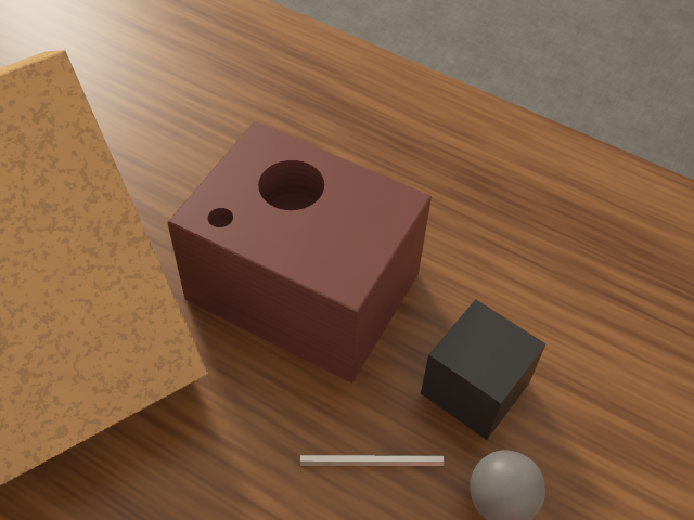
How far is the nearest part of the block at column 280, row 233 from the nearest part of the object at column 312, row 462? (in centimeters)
3cm
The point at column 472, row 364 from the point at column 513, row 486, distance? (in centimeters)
5cm
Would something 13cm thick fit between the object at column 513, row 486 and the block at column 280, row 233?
no
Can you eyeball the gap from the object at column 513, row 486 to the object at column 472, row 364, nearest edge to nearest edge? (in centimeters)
1cm
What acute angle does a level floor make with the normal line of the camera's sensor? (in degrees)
54 degrees
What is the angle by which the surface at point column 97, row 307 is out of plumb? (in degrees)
37 degrees
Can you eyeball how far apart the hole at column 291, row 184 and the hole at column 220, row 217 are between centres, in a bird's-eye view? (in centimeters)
3cm
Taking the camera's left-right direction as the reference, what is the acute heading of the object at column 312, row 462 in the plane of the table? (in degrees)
1 degree
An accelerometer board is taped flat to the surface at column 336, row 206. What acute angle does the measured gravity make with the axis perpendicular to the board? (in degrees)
0 degrees
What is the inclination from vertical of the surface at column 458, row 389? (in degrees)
0 degrees
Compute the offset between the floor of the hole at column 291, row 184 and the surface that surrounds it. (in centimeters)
2cm
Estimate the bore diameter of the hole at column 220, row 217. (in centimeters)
1cm
